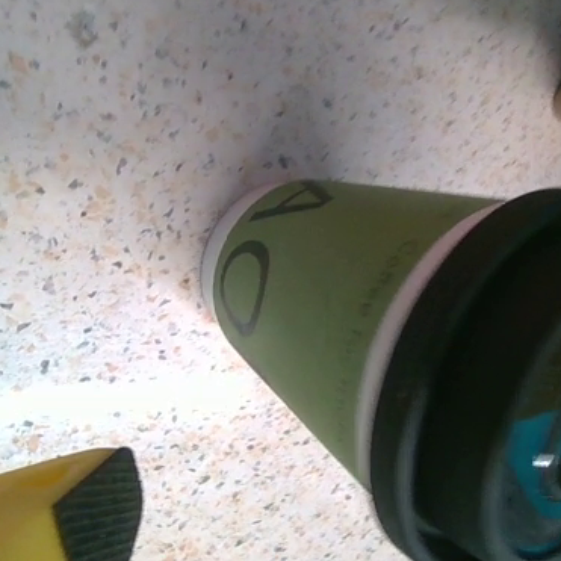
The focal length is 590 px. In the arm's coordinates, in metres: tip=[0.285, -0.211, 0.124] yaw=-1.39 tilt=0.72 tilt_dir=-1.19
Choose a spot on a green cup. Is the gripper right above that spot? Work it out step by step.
Green cup: at (402, 316)
Going straight down, the gripper lands at: (111, 282)
Offset right in the picture ≈ 0.023 m
Offset up in the picture ≈ 0.016 m (measured parallel to the ground, though from here the point appears below the landing spot)
Picture right, in the arm's axes = (cos(yaw), sin(yaw)) = (cos(-1.39), sin(-1.39)) = (0.180, -0.984)
Picture up, in the arm's axes = (-sin(yaw), cos(yaw)) = (0.984, 0.180)
Move = offset right × picture right + offset up × picture up = 0.023 × (0.180, -0.984) + 0.016 × (0.984, 0.180) = (0.020, -0.020) m
Goal = tip + move = (0.285, -0.211) + (0.020, -0.020) = (0.305, -0.231) m
Distance to move = √(0.020² + (-0.020)²) = 0.028 m
Lined up (within 0.02 m)? 0.028 ≥ 0.02, so no
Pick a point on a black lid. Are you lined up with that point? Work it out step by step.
Black lid: at (548, 291)
Going straight down, the gripper lands at: (111, 282)
Offset right in the picture ≈ 0.043 m
Offset up in the picture ≈ 0.023 m
Picture right, in the arm's axes = (cos(yaw), sin(yaw)) = (cos(-1.39), sin(-1.39)) = (0.180, -0.984)
Picture up, in the arm's axes = (-sin(yaw), cos(yaw)) = (0.984, 0.180)
Move = offset right × picture right + offset up × picture up = 0.043 × (0.180, -0.984) + 0.023 × (0.984, 0.180) = (0.030, -0.038) m
Goal = tip + move = (0.285, -0.211) + (0.030, -0.038) = (0.315, -0.249) m
Distance to move = √(0.030² + (-0.038)²) = 0.048 m
Lined up (within 0.02 m)? 0.048 ≥ 0.02, so no
